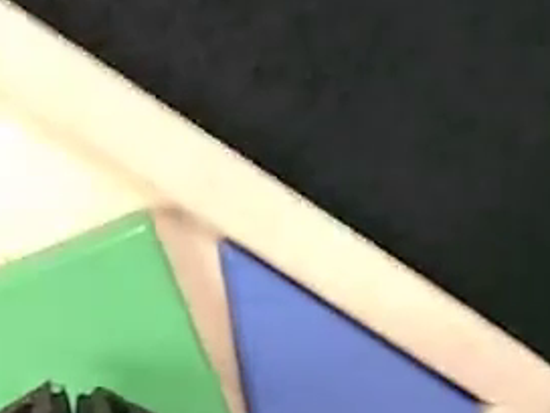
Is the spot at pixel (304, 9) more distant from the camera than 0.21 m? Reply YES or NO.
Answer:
NO
